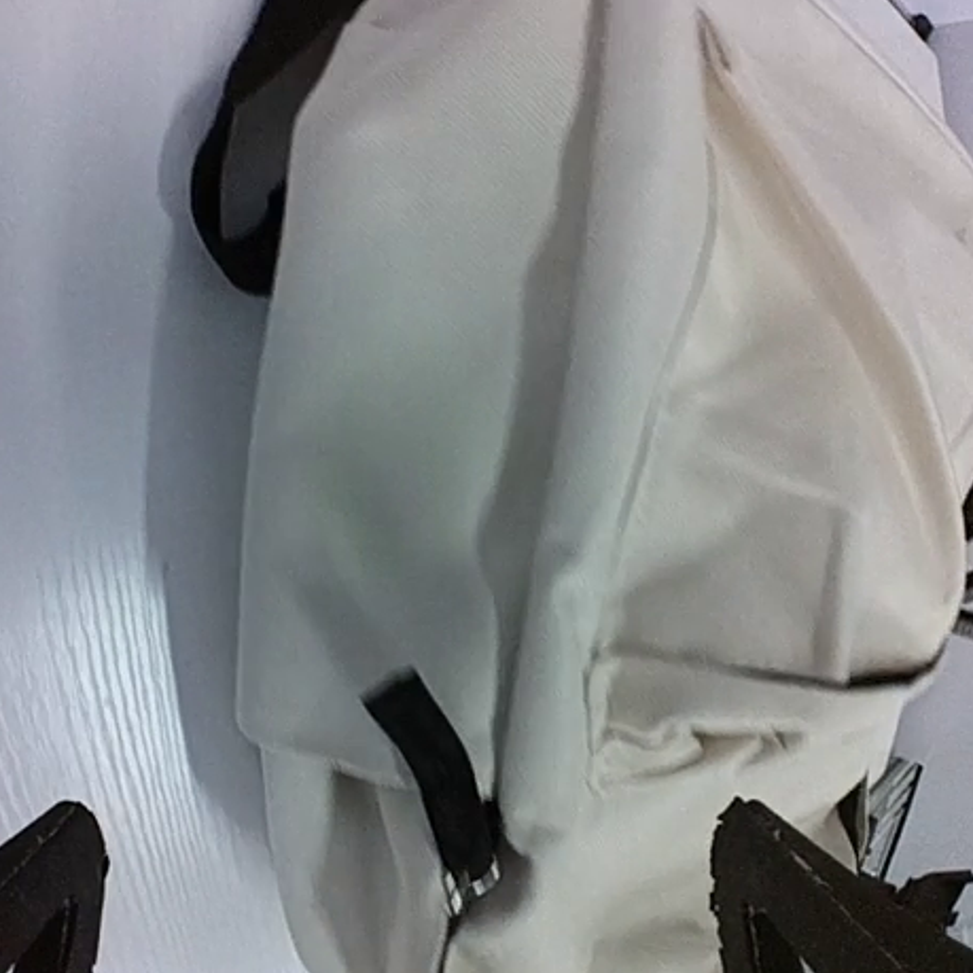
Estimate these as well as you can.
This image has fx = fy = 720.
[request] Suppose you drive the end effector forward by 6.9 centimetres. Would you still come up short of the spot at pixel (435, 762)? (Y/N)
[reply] N
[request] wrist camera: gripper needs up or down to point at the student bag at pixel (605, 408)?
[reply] up
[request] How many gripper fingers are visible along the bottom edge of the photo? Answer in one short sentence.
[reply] There are two gripper fingers visible.
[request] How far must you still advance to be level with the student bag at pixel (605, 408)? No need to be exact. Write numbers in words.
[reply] five centimetres
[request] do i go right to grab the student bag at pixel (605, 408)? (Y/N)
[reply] Y
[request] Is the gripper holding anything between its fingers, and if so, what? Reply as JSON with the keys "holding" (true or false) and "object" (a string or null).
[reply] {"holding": false, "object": null}
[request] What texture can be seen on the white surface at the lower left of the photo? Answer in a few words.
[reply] Fine, wavy wood-grain-like lines
